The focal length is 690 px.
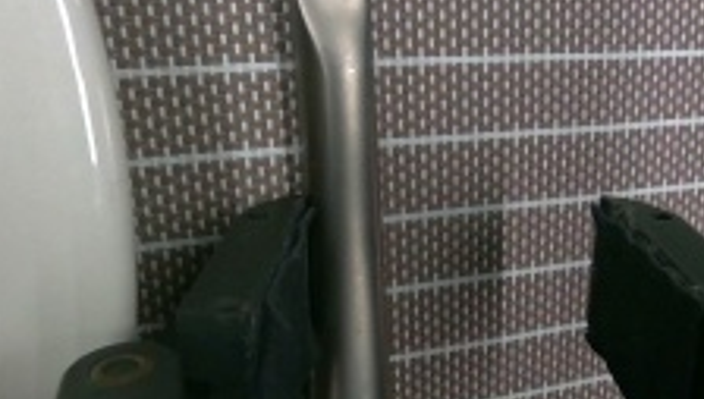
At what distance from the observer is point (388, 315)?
11.6cm

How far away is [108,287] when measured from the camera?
0.068m

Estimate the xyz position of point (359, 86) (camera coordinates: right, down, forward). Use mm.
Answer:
(1, -17, 103)

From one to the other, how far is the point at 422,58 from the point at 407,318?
4.4cm

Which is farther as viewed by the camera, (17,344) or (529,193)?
(529,193)

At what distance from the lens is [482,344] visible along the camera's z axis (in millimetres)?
123

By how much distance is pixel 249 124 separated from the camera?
10.3 centimetres

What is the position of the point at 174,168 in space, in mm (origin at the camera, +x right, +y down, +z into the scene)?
(-26, -5, 101)

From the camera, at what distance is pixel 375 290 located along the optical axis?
0.112 m

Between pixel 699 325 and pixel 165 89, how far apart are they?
2.93 inches

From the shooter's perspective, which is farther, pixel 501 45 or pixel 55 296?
pixel 501 45

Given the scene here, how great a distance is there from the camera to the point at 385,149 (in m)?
0.109

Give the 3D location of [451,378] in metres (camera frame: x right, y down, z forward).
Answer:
(0.018, 0.033, 0.123)

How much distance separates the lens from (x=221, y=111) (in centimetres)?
10.1

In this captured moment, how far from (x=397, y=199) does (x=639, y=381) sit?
0.047 meters

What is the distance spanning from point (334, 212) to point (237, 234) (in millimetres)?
27

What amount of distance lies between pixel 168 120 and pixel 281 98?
0.054 ft

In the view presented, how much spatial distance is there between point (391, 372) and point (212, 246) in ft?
0.127

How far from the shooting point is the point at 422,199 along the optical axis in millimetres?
113

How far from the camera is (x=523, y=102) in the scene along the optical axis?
115 mm
